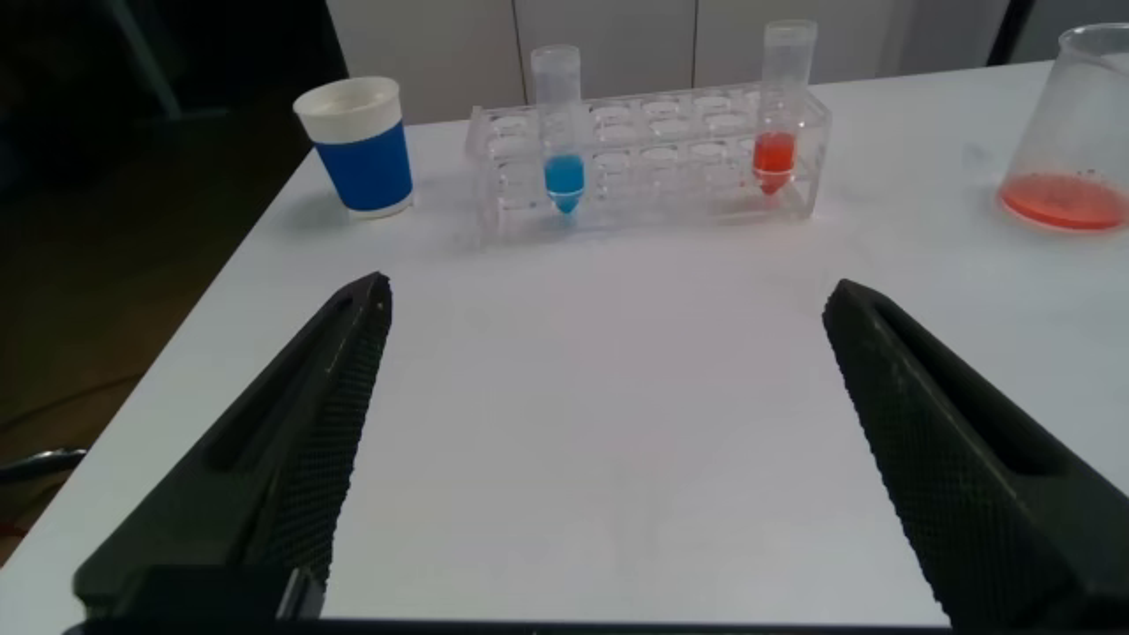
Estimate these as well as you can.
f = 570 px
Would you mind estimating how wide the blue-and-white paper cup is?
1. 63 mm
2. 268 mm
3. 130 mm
1
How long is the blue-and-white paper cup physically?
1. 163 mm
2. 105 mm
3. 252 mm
2
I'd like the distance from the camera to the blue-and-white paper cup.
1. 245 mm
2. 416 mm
2
